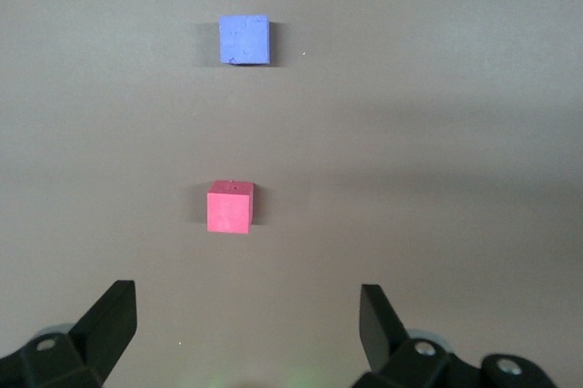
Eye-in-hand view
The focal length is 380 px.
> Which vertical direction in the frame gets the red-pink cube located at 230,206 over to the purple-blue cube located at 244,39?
up
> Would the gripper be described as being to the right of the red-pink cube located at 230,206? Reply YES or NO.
YES
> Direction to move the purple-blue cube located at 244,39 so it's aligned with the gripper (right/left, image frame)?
right
